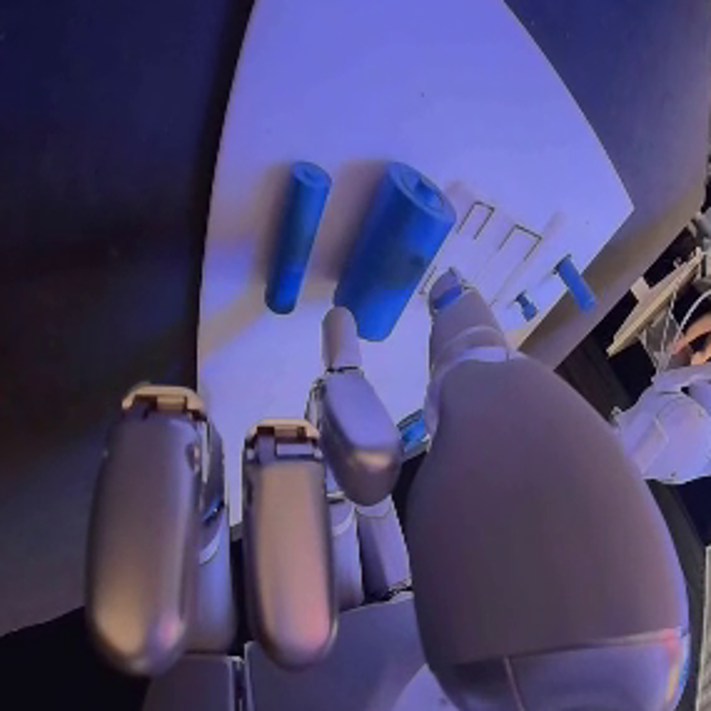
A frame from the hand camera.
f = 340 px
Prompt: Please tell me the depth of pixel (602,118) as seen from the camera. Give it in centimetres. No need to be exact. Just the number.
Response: 16

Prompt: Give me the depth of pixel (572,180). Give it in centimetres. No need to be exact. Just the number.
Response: 19

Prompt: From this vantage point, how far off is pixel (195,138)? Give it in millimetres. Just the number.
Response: 96

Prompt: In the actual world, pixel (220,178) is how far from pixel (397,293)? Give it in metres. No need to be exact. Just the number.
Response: 0.08

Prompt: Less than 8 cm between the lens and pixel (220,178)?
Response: no

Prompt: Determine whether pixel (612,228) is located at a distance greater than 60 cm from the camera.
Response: no

